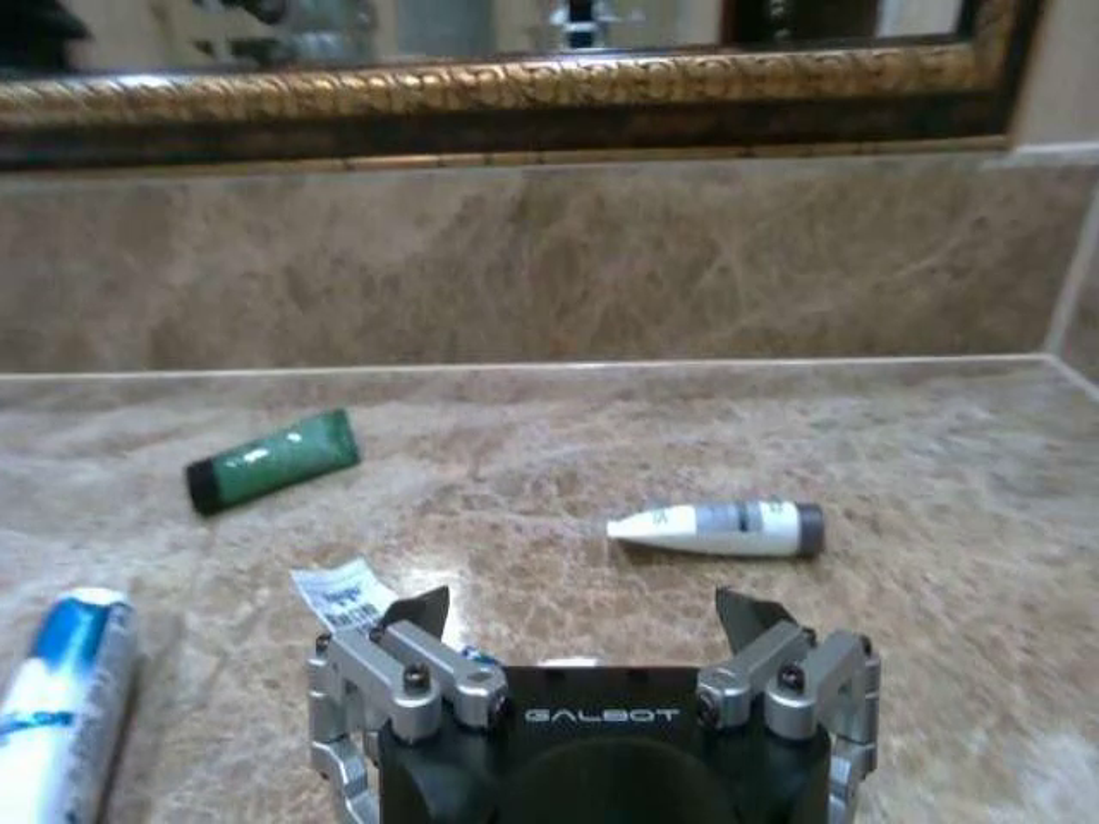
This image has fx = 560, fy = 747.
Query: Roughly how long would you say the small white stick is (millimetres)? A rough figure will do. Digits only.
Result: 115
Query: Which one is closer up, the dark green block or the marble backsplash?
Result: dark green block
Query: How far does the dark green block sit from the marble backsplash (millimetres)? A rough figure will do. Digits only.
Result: 225
